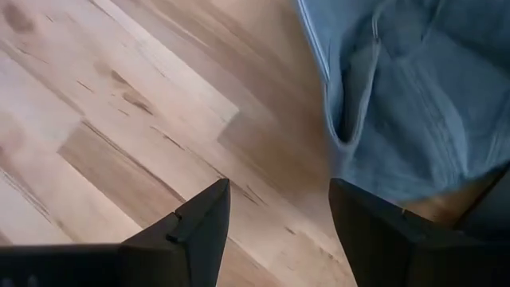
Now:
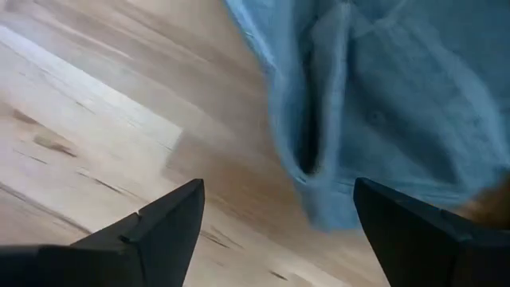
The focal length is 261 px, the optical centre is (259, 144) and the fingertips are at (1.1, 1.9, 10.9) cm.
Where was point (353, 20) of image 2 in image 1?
[380, 56]
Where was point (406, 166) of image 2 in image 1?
[397, 163]
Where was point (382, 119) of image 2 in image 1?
[387, 128]
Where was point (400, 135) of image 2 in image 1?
[398, 141]
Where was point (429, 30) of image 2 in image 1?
[431, 71]
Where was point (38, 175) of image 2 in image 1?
[121, 123]
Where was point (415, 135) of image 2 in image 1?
[407, 143]
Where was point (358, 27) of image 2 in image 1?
[382, 61]
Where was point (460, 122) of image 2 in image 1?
[439, 139]
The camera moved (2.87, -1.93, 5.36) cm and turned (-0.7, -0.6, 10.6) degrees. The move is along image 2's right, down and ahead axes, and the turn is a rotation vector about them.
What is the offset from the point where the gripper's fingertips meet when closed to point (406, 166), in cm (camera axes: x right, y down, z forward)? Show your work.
Same point in image 1: (397, 163)
Lens distortion: small
Without the rotation = (397, 163) rotated by (0.7, 0.6, -10.6) degrees = (401, 134)
Parallax in y = 134 - 166 = -32 px
Pixels from centre = 134 - 144 = -10 px
Depth = (focal length · move down - pixels from centre · move ahead) / parallax = (261 · (-1.93) - (-10) · 5.36) / (-32) = (-503.73 - (-53.6)) / (-32) = -450.13 / (-32) = 14.1 cm
Right of the camera = (x - centre x) · depth / focal length = (406 - 259) · 14.1 / 261 = 7.9 cm
Down from the camera = (y - centre y) · depth / focal length = (166 - 144) · 14.1 / 261 = 1.2 cm
From the fingertips = (right, down, depth) - fingertips = (7.9, 1.2, 14.1) - (1.1, 1.9, 10.9) = (6.8, -0.7, 3.2) cm
Between the fingers? no
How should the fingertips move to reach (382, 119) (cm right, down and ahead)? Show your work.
Same point in image 1: (387, 128)
Lens distortion: small, but the shift is too small to rely on once the turn is undone
Estimated depth ≈ 13.9 cm
Right of the camera = (x - centre x) · depth / focal length = (382 - 259) · 13.9 / 261 = 6.6 cm
Down from the camera = (y - centre y) · depth / focal length = (119 - 144) · 13.9 / 261 = -1.3 cm
From the fingertips = (right, down, depth) - fingertips = (6.6, -1.3, 13.9) - (1.1, 1.9, 10.9) = (5.5, -3.2, 3.0) cm
Between the fingers? no
